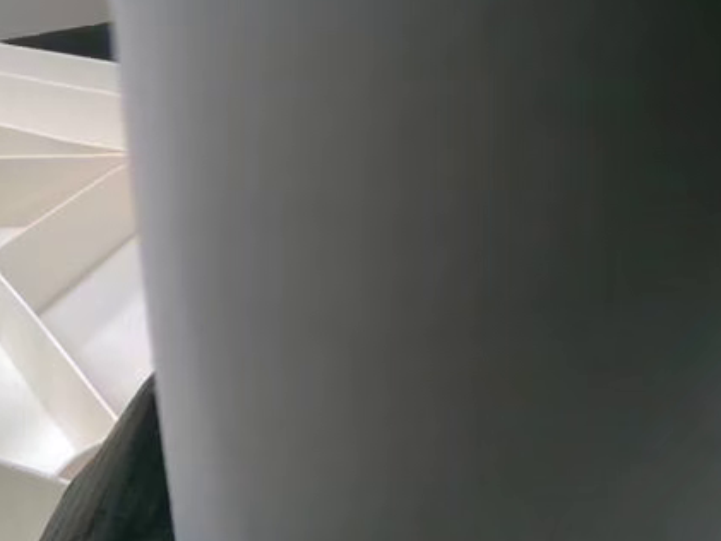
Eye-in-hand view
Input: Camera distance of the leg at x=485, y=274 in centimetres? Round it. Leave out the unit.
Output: 6
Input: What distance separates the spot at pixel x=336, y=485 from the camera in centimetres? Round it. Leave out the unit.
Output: 7
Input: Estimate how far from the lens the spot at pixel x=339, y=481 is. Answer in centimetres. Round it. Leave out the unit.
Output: 7
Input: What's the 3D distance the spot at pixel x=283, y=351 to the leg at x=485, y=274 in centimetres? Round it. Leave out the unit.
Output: 2
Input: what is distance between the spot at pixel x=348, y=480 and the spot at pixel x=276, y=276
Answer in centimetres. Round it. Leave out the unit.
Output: 2
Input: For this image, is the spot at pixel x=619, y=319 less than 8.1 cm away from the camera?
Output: yes
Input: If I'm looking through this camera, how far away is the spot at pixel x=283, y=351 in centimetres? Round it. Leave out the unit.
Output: 6
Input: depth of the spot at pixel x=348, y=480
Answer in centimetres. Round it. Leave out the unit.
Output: 7
